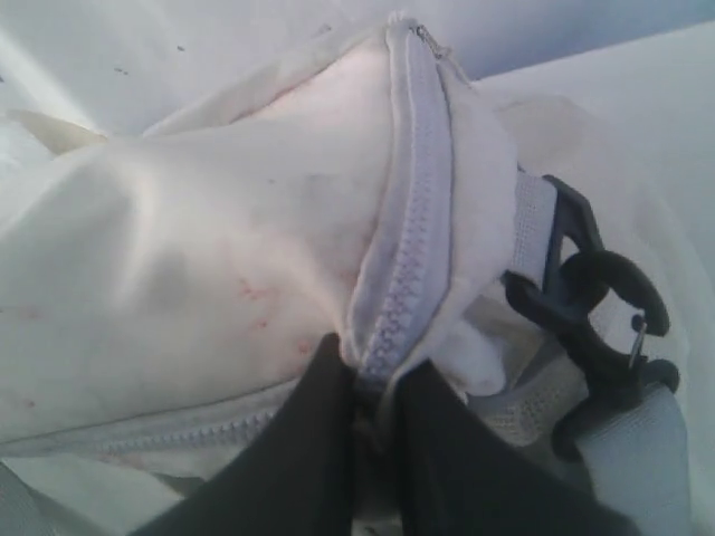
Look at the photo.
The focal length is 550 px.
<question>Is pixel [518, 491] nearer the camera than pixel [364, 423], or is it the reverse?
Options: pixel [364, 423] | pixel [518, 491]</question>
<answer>pixel [518, 491]</answer>
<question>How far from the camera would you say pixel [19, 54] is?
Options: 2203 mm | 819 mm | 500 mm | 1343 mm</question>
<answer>500 mm</answer>
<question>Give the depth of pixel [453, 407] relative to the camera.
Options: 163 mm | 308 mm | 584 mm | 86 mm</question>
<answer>86 mm</answer>
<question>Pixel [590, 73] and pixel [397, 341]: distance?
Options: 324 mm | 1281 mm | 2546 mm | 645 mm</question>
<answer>324 mm</answer>
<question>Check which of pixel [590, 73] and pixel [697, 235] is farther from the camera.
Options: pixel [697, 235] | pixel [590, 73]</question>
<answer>pixel [590, 73]</answer>
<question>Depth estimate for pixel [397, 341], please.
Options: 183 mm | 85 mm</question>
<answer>85 mm</answer>
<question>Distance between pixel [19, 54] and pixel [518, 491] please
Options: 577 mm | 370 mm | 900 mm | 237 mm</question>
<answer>577 mm</answer>
